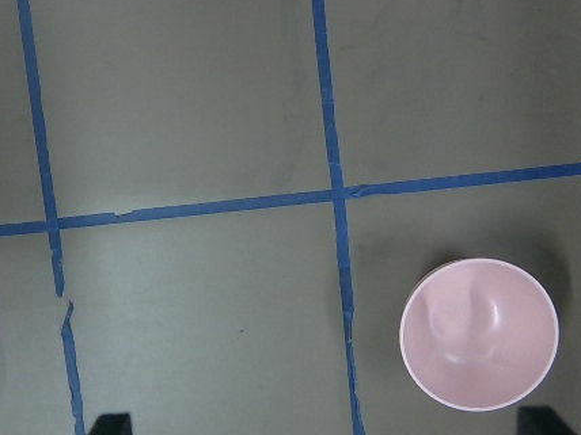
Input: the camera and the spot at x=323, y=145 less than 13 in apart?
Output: No.
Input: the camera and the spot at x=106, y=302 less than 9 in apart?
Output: No.
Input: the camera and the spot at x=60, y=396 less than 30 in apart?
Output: Yes.
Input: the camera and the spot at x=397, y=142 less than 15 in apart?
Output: No.
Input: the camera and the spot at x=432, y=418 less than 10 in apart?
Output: No.
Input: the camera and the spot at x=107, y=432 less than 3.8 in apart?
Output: No.
